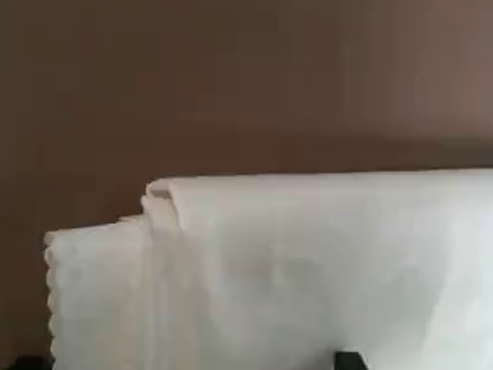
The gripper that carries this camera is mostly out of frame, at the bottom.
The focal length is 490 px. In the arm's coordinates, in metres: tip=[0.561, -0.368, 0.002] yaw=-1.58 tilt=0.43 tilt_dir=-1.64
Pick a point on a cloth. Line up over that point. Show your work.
Cloth: at (204, 312)
Going straight down, the gripper lands at: (193, 359)
Offset right in the image: about -0.002 m
Offset up in the image: about 0.022 m
Image right, in the arm's axes = (cos(yaw), sin(yaw)) = (cos(-1.58), sin(-1.58)) = (-0.009, -1.000)
Image up, in the arm's axes = (-sin(yaw), cos(yaw)) = (1.000, -0.009)
Move = offset right * image right + offset up * image up = -0.002 * (-0.009, -1.000) + 0.022 * (1.000, -0.009) = (0.022, 0.002) m
Goal = tip + move = (0.561, -0.368) + (0.022, 0.002) = (0.583, -0.366) m
Distance to move = sqrt(0.022^2 + 0.002^2) = 0.022 m
Already lined up (within 0.02 m)? 0.022 >= 0.02, so no
